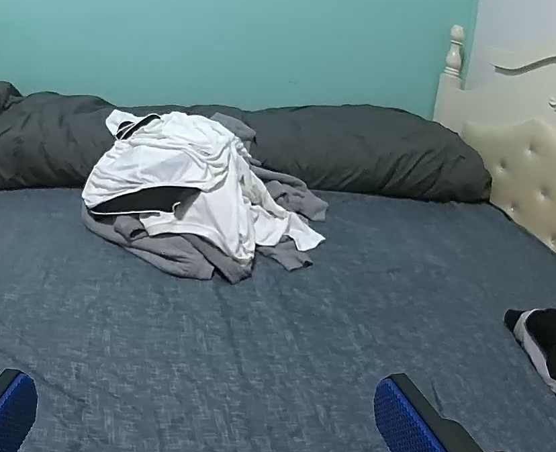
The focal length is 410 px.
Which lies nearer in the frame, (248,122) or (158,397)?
(158,397)

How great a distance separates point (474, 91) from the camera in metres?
1.18

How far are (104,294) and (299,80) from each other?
0.88m

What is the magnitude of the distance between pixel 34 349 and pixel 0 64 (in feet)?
2.83

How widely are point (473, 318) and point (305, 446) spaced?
0.43m

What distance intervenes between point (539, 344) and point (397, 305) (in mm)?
279

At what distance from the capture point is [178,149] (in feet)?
2.32

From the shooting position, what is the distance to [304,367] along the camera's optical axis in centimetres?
53.6

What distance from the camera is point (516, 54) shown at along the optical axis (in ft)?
3.30

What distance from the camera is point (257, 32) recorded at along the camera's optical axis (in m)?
1.08

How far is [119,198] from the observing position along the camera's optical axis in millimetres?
694

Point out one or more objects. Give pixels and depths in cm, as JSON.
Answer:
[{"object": "bed", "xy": [135, 397], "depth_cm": 43.2}]

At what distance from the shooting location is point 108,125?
2.877ft

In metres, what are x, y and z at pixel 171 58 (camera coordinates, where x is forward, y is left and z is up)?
(1.042, 0.276, 0.463)

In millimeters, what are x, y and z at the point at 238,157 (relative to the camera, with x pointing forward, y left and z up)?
(770, 73, 129)

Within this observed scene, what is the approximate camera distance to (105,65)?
98.9 cm

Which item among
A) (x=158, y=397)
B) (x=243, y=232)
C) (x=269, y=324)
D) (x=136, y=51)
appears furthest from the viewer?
(x=136, y=51)

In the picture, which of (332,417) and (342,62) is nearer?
(332,417)
